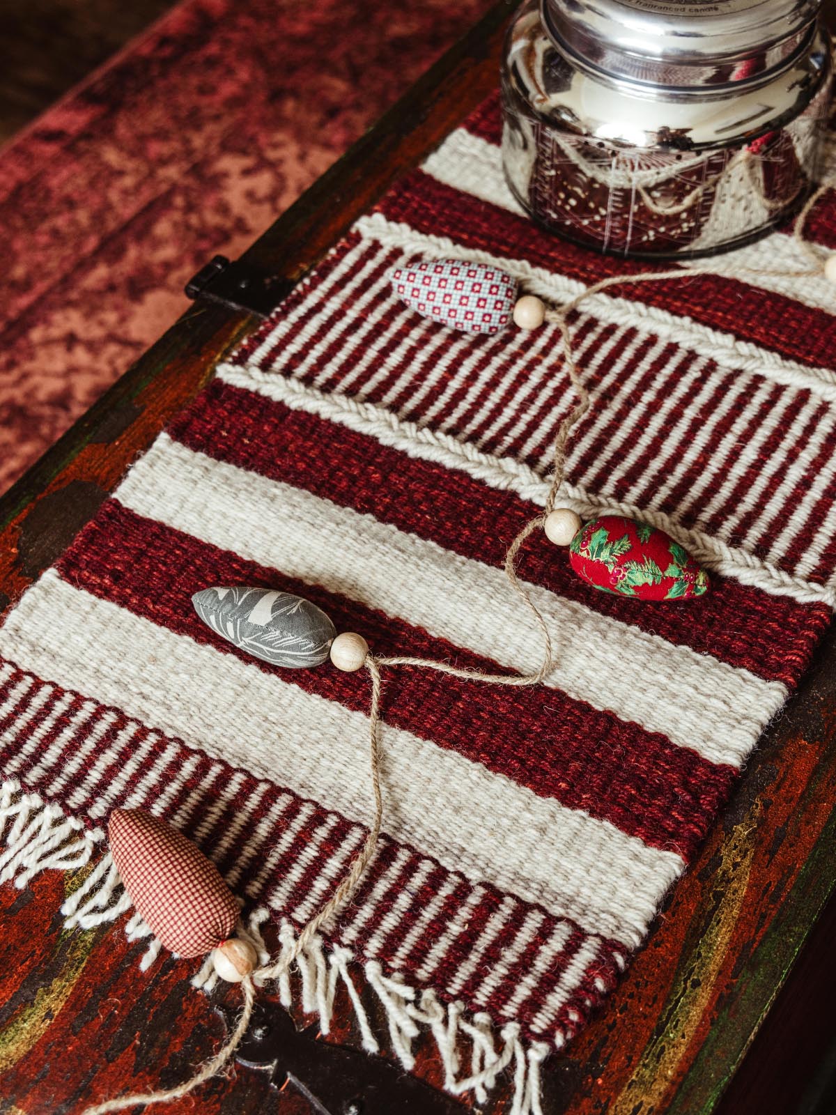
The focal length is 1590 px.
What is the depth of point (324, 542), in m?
0.78
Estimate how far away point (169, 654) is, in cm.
74.7
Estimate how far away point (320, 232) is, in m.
0.91
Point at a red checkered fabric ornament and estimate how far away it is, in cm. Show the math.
Position in the image: (172, 883)
Opposite edges: (115, 810), (217, 945)
Apparent size = √((217 − 115)² + (945 − 810)²) = 169 px
Real size ≈ 7.1 cm
Distance from the camera = focal length × real size ÷ apparent size = 1590 × 7.1 ÷ 169 = 66.8 cm
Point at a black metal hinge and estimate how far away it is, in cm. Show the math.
Position in the image: (237, 287)
Opposite edges: (191, 278), (285, 295)
Apparent size = √((285 − 191)² + (295 − 278)²) = 96 px
Real size ≈ 5.3 cm
Distance from the camera = focal length × real size ÷ apparent size = 1590 × 5.3 ÷ 96 = 87.8 cm
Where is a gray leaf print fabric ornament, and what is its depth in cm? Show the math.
Position in the image: (267, 624)
Opposite edges: (192, 599), (330, 644)
Apparent size = √((330 − 192)² + (644 − 599)²) = 145 px
Real size ≈ 6.7 cm
Distance from the camera = focal length × real size ÷ apparent size = 1590 × 6.7 ÷ 145 = 73.5 cm
